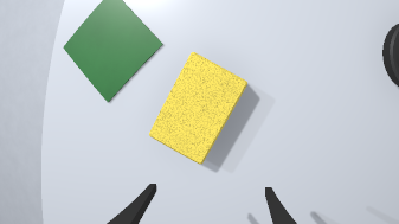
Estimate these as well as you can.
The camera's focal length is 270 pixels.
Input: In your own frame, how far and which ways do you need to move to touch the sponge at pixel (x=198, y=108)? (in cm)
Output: left by 1.9 cm; up by 3.6 cm; forward by 11.3 cm
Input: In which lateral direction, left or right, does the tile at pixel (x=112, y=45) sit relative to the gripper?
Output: left
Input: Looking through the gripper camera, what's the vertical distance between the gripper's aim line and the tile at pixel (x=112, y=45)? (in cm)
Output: up by 10.6 cm
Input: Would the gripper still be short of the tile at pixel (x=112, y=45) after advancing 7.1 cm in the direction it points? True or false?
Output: true
